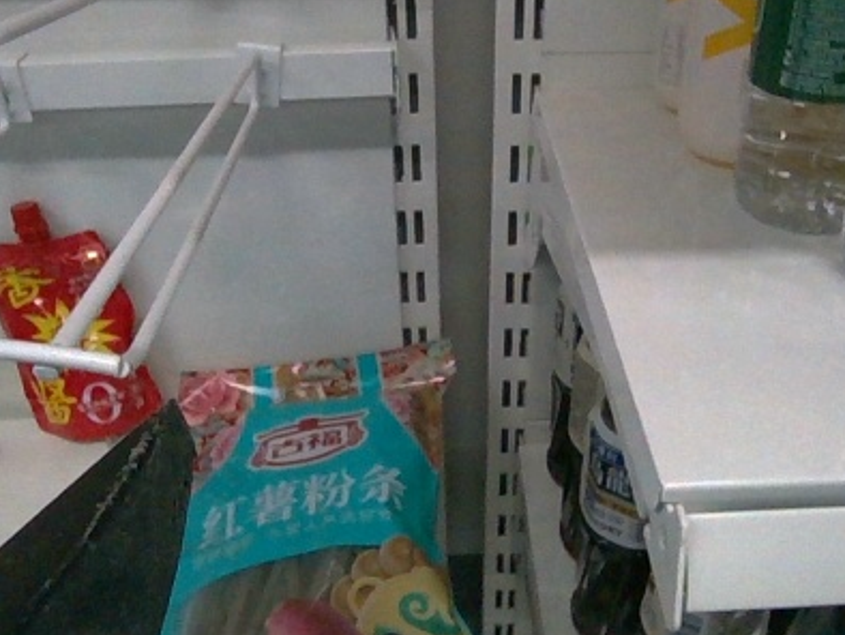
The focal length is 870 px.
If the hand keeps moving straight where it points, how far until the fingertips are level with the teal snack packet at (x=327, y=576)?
Around 235 mm.
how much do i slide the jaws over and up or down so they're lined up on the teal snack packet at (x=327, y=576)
79 mm left, 313 mm down.
